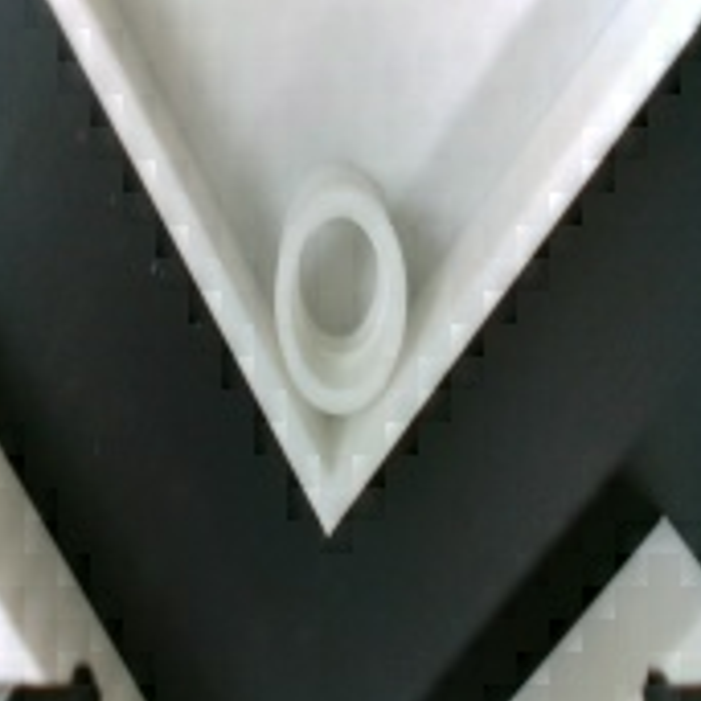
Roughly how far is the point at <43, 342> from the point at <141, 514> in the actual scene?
4.0 centimeters

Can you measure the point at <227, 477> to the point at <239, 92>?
6.4 centimeters

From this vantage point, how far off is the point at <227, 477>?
19.4 centimeters

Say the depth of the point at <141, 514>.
19.3 centimeters

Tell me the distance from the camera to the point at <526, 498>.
20.2 centimeters

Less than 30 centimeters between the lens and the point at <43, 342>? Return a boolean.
true

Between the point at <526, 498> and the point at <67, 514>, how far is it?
14.0 centimeters

